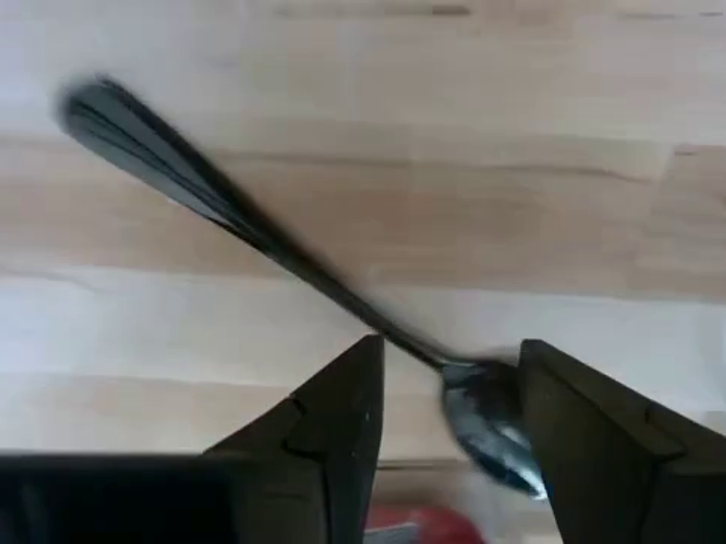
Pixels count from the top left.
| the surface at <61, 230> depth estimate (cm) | 13.5 |
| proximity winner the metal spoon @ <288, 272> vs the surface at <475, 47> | surface at <475, 47> |
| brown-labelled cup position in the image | not in the image |
